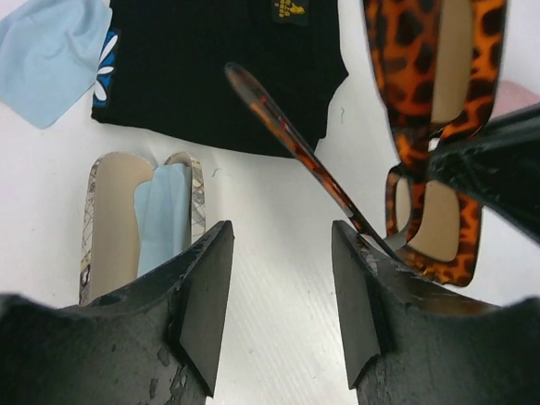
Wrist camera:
In this image, the black cloth at (189,18) sits on the gripper's left.
The approach-axis offset between the TCP and the blue cloth at (46,47) is 22.8 cm.
Measured sideways from the fingers, the position of the blue cloth at (46,47) is 21.8 cm left.
From where the picture was taken, the black cloth at (189,18) is about 33.3 cm away.
